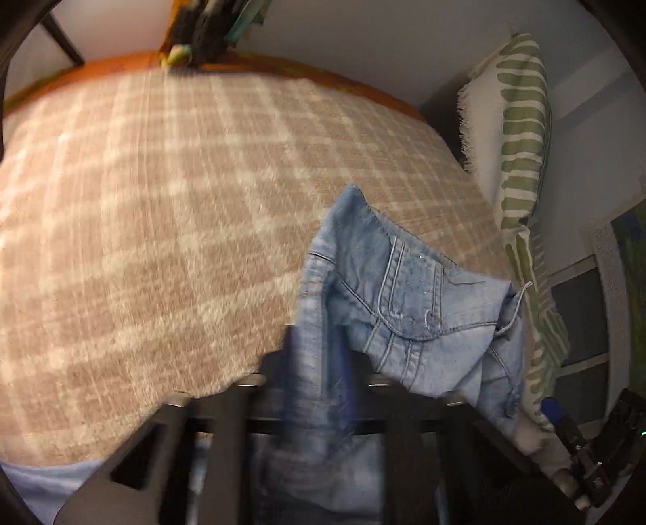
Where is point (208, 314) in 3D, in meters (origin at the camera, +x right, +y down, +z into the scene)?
(-0.071, 0.029, 0.146)

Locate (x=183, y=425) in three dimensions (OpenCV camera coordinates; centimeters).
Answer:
(-4.0, 4.6, 5.4)

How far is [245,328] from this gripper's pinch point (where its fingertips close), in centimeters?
5.4

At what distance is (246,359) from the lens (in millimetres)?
146

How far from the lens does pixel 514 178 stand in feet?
1.325

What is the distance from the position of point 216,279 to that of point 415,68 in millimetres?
517

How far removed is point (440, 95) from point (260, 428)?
644 millimetres

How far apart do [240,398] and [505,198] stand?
60.9cm

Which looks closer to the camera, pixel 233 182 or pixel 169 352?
pixel 169 352

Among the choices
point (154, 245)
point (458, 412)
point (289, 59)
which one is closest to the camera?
point (458, 412)

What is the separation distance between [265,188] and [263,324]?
10.9 centimetres

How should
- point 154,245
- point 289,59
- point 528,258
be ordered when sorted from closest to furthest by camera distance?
point 154,245 < point 289,59 < point 528,258

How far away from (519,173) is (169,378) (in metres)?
0.661

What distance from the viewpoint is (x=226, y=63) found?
216mm

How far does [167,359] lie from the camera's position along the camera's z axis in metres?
0.121

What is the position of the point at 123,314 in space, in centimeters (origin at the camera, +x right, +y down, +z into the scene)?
(-12.0, 2.8, 11.5)

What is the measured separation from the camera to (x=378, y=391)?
75mm

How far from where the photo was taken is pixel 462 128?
0.434m

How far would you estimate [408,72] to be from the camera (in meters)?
0.357

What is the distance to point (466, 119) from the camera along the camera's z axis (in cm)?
40.7

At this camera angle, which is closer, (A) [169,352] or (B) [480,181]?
(A) [169,352]

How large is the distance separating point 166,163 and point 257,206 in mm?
86

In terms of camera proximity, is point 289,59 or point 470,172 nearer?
point 289,59

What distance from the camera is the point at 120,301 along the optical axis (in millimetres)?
116

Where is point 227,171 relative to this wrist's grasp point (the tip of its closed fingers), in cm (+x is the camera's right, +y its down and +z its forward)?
(-7.5, -11.4, 5.2)

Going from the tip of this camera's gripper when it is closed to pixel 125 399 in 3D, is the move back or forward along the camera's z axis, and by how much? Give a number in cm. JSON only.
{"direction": "back", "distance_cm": 3.4}

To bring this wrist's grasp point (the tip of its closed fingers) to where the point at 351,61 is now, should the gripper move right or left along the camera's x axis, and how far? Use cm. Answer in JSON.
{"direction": "right", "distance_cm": 5.5}
